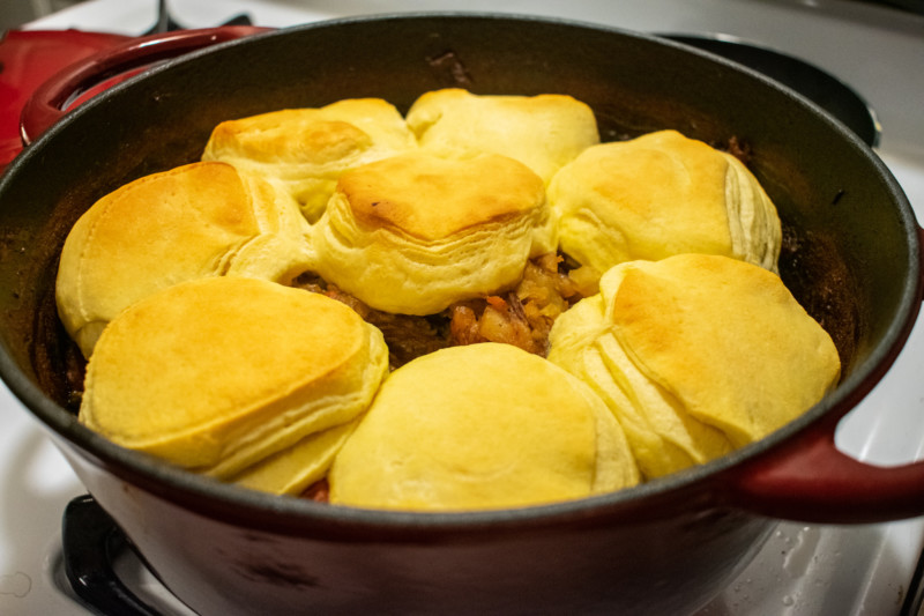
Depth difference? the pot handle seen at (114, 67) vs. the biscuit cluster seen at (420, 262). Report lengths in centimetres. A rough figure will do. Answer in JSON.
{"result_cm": 8}
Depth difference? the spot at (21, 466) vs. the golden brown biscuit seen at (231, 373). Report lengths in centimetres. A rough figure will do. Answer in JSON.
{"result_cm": 9}
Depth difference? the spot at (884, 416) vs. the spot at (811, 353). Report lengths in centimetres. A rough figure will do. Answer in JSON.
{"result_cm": 8}
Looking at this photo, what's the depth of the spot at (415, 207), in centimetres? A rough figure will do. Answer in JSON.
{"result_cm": 32}
